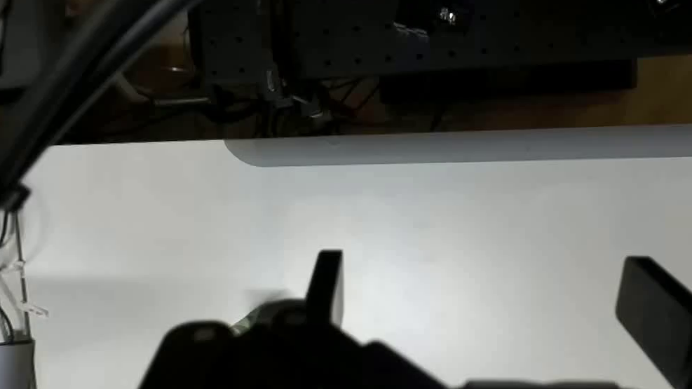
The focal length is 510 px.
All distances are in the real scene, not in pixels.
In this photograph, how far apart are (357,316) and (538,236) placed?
9.27 inches

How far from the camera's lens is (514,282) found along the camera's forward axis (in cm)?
57.5

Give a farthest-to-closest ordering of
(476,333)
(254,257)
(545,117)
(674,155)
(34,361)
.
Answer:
1. (545,117)
2. (34,361)
3. (254,257)
4. (476,333)
5. (674,155)

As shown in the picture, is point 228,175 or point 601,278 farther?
point 228,175

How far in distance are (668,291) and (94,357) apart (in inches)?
30.53

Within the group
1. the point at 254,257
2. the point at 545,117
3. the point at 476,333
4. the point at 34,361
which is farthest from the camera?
the point at 545,117

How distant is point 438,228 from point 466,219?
0.112 feet

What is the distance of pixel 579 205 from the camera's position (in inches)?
21.73

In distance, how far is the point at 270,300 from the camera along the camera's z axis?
659 mm

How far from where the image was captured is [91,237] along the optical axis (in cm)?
72.3

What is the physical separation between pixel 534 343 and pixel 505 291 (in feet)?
0.230

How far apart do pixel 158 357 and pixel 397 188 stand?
0.510m

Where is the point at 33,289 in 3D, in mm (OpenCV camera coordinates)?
(-436, 135, 756)

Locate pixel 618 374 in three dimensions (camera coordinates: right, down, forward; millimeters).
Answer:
(310, 205, 556)

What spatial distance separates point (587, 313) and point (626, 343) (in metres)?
0.054

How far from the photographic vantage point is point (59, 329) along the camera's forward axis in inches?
29.51

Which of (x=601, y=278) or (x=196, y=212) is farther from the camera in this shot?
(x=196, y=212)

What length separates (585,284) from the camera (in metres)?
0.556

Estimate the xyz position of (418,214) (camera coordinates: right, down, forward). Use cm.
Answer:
(8.6, 2.4, 59.8)

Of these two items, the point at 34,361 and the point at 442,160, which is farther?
the point at 34,361

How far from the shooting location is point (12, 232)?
756 mm

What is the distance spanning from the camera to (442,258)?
23.41 inches

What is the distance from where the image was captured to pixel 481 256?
1.912 ft
